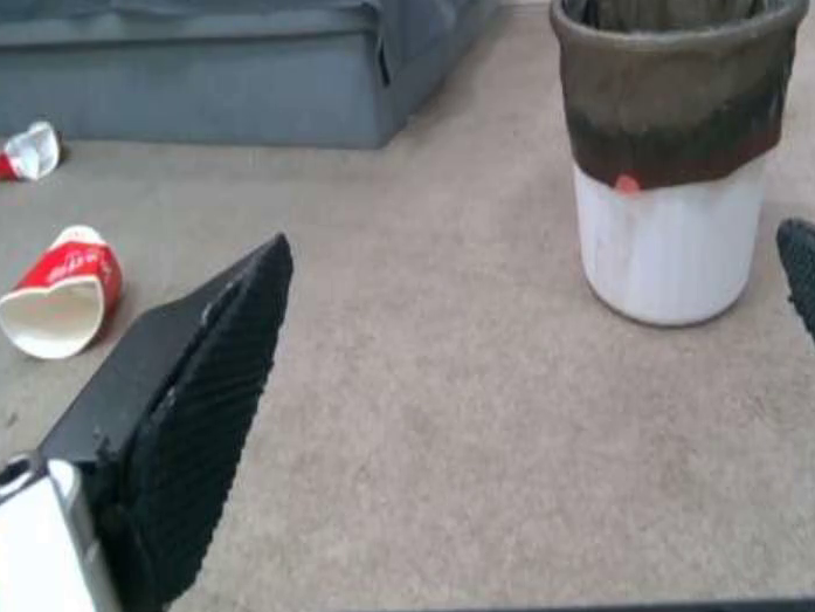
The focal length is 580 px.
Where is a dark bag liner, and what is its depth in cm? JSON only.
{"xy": [678, 41], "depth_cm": 45.7}
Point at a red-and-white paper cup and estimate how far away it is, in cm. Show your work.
Position in the image: (62, 301)
Edges: (32, 267), (98, 328)
Apparent span = √((98 − 32)² + (328 − 267)²) = 90 px
Real span ≈ 11.2 cm
Distance from the camera = focal length × real span / apparent span = 580 × 11.2 / 90 = 72.2 cm
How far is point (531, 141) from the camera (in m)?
1.022
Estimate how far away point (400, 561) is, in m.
0.452
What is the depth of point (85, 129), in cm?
130.1
